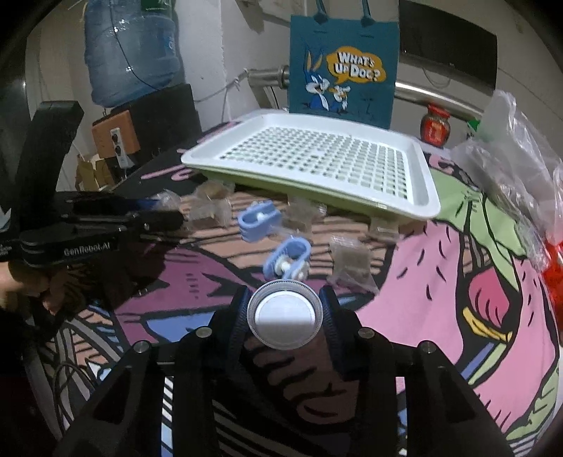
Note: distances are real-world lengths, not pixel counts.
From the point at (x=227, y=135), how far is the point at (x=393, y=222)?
about 0.282 meters
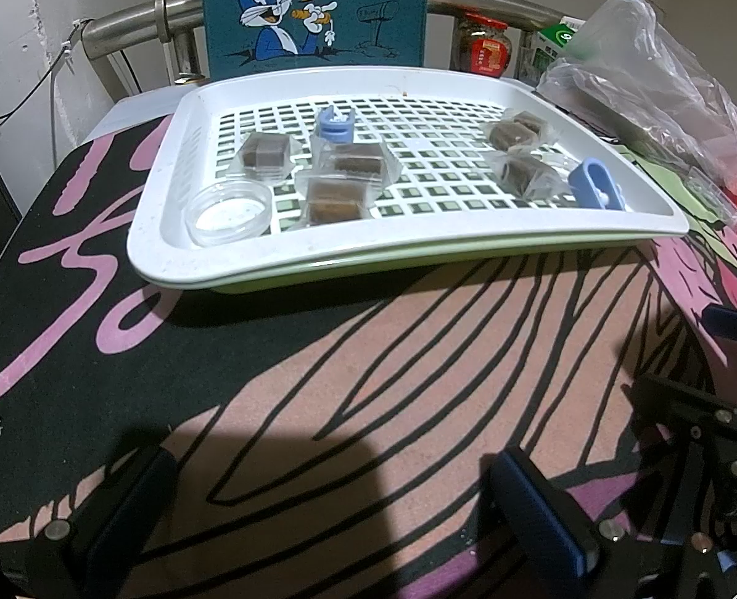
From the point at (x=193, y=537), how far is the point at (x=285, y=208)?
about 0.146 meters
